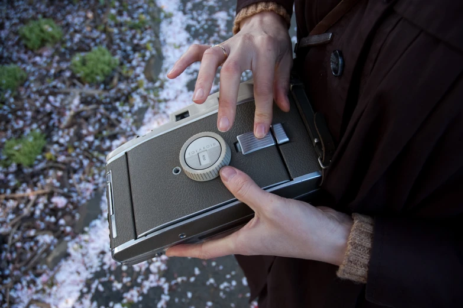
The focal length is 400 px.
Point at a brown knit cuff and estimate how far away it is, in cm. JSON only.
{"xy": [358, 250], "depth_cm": 38.6}
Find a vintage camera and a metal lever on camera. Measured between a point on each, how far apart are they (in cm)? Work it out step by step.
Vintage camera: at (190, 180), depth: about 43.4 cm
Metal lever on camera: at (262, 143), depth: about 43.6 cm
Offset in the image plane: about 8.8 cm
Depth offset = 43.6 - 43.4 = 0.2 cm
Total distance = sqrt(offset in the image plane^2 + depth offset^2) = sqrt(8.8^2 + 0.2^2) = 8.8 cm
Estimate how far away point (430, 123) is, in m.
0.312
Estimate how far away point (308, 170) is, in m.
0.419
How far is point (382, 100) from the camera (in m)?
0.326
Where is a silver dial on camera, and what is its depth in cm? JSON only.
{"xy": [204, 156], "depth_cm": 42.8}
